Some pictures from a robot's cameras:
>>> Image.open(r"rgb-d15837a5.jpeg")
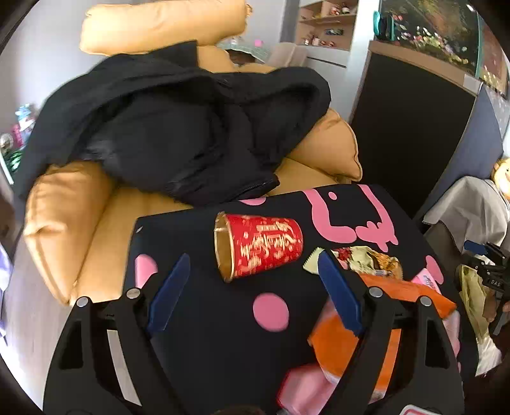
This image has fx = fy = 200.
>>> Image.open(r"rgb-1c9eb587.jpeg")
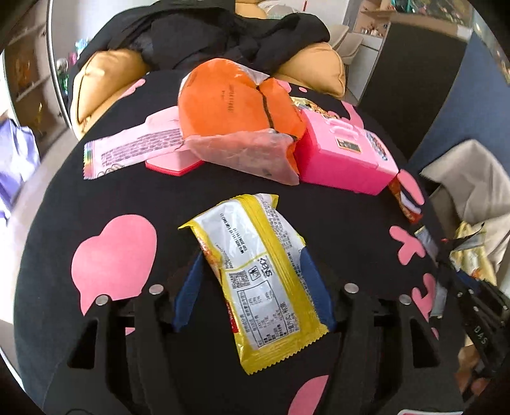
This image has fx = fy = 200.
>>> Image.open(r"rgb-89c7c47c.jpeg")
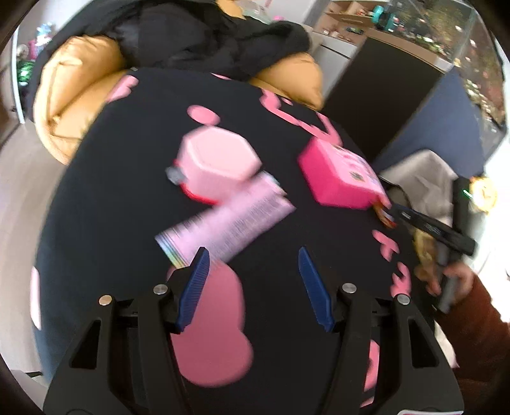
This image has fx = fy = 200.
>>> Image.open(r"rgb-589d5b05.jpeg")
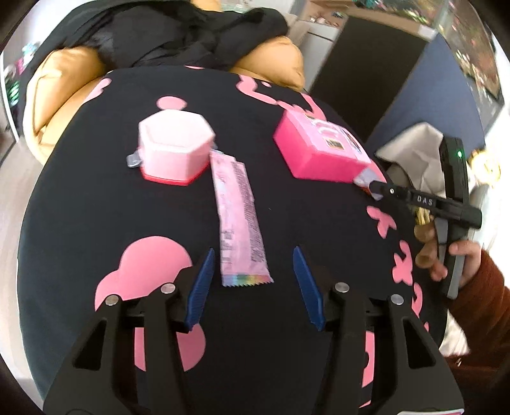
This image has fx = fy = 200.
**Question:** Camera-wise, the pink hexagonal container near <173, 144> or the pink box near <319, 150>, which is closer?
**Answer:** the pink hexagonal container

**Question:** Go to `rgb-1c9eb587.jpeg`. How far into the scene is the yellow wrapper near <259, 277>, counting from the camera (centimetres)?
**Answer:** roughly 10.5 centimeters

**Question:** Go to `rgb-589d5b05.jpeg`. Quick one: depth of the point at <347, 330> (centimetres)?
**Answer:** roughly 5.0 centimeters

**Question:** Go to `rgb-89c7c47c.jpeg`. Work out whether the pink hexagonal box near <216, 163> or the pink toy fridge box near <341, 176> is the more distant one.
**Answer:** the pink toy fridge box

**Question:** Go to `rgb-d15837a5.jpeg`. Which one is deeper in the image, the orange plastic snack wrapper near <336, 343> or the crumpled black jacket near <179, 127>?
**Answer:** the crumpled black jacket

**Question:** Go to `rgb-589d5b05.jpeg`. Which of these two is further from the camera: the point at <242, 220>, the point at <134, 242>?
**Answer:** the point at <242, 220>

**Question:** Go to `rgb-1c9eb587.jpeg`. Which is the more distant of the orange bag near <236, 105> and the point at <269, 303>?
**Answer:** the orange bag near <236, 105>

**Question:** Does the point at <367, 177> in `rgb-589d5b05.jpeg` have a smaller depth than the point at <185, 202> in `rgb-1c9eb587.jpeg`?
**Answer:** no

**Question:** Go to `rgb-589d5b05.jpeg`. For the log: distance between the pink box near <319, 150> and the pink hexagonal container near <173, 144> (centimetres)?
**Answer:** roughly 13.1 centimeters

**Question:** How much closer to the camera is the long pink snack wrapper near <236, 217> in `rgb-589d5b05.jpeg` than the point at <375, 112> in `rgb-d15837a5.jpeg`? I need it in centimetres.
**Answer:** 40.0 centimeters

